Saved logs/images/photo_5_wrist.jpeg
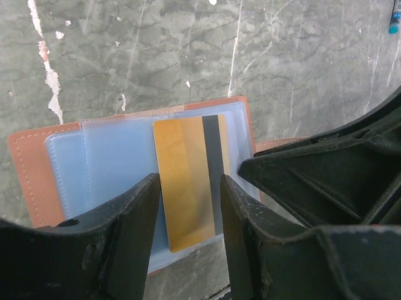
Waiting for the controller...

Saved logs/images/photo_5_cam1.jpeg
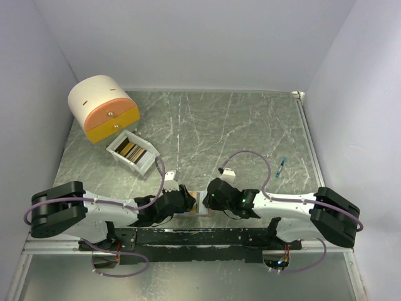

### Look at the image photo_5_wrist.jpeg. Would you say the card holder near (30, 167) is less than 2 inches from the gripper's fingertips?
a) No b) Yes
a

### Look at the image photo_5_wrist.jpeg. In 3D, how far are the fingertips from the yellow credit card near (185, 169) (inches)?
0.7 inches

